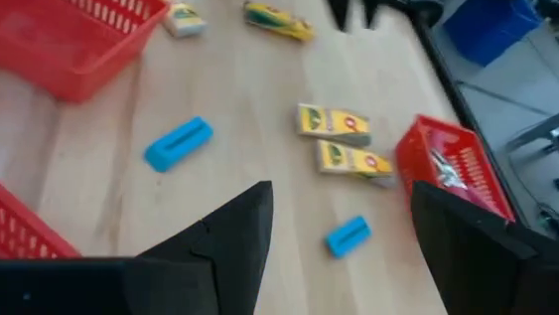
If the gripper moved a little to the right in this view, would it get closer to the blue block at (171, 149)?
no
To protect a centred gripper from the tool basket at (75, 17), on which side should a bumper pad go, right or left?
left
